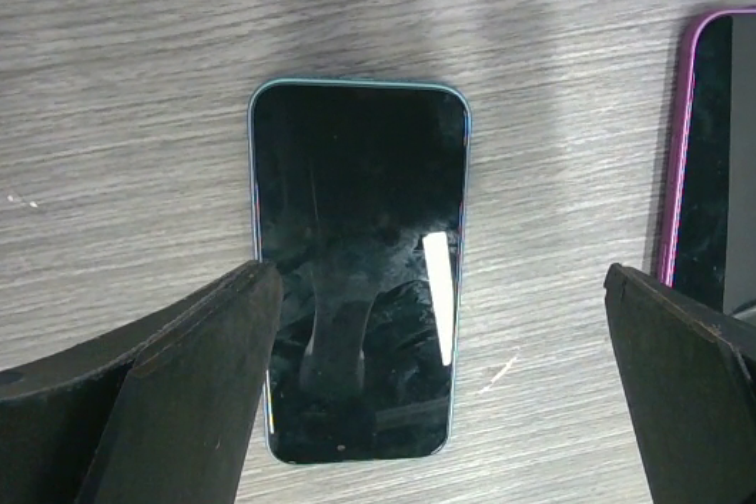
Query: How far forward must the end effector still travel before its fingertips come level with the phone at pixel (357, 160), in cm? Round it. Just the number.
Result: 5
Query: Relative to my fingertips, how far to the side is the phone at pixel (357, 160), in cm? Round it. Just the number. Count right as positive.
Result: -3
